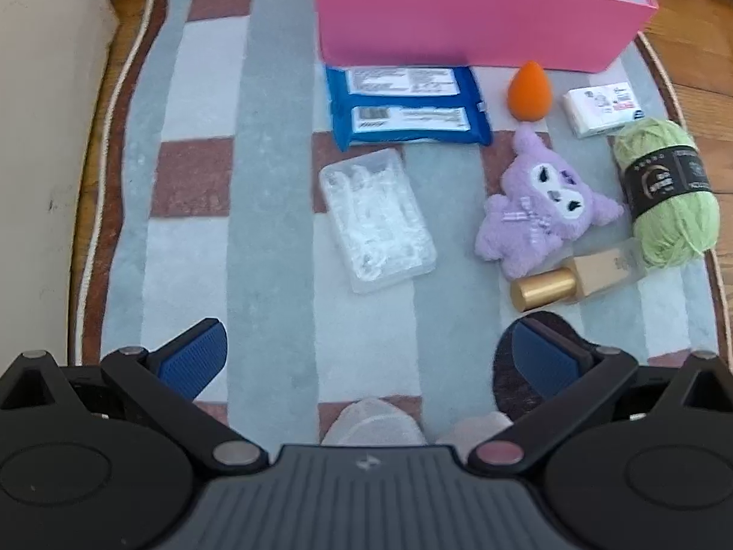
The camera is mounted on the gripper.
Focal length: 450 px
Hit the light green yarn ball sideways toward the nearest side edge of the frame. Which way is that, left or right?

right

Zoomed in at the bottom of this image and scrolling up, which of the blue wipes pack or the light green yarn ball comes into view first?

the light green yarn ball

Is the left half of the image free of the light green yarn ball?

yes

